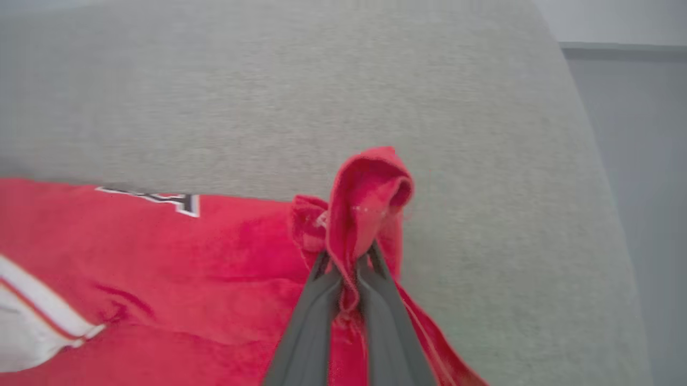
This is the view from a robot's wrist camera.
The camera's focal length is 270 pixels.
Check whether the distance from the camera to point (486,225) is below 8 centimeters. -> no
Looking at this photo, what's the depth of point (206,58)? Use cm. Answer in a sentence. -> The camera is separated from point (206,58) by 24.7 centimeters.
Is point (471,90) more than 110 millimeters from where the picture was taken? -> yes
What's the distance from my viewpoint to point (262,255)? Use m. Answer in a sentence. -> From the lens, point (262,255) is about 0.162 meters away.
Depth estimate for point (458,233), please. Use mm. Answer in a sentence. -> Looking through the camera, point (458,233) is about 181 millimeters away.
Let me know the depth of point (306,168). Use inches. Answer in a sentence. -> In camera coordinates, point (306,168) has a depth of 7.8 inches.
